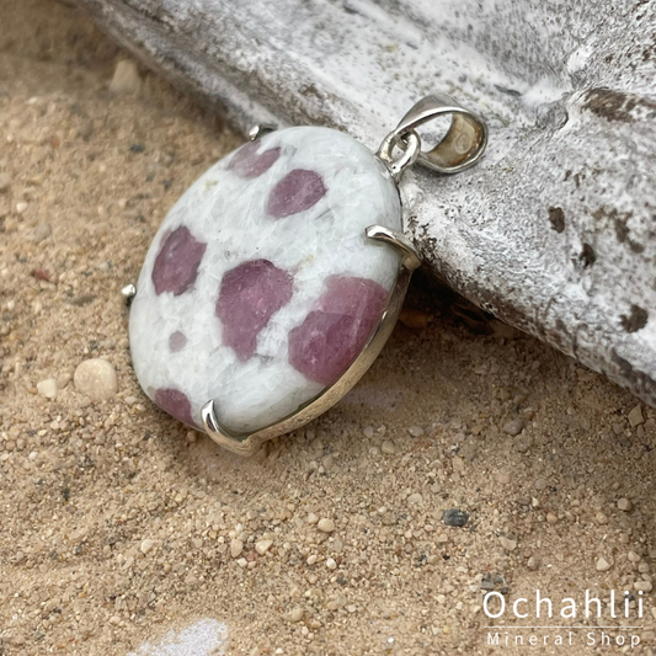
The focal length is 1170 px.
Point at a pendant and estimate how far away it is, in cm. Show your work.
Position in the image: (283, 275)
Edges: (165, 410), (438, 95)
Apparent size = √((438 − 165)² + (410 − 95)²) = 417 px
Real size ≈ 4.0 cm
Depth = focal length × real size / apparent size = 1170 × 4.0 / 417 = 11.2 cm
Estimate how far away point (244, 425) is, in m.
0.110
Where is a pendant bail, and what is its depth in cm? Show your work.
Position in the image: (447, 149)
Edges: (379, 148), (486, 129)
Apparent size = √((486 − 379)² + (148 − 129)²) = 109 px
Real size ≈ 1.1 cm
Depth = focal length × real size / apparent size = 1170 × 1.1 / 109 = 11.8 cm
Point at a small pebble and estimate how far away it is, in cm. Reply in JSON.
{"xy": [96, 379], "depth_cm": 11.8}
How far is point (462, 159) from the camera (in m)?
0.115
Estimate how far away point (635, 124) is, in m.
0.099
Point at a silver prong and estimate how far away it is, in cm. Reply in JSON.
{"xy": [225, 435], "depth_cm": 10.9}
